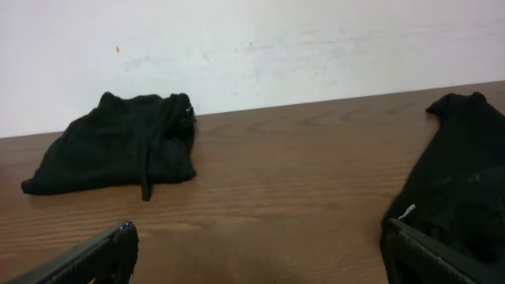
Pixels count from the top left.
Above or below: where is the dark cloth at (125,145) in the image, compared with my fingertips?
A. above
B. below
A
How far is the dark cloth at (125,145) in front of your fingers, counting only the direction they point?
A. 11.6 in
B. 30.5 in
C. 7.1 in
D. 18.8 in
A
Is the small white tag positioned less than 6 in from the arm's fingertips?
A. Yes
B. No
B
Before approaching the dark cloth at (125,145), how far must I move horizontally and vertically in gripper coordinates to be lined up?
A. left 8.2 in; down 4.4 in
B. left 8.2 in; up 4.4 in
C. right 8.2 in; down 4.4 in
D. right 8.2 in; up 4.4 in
A
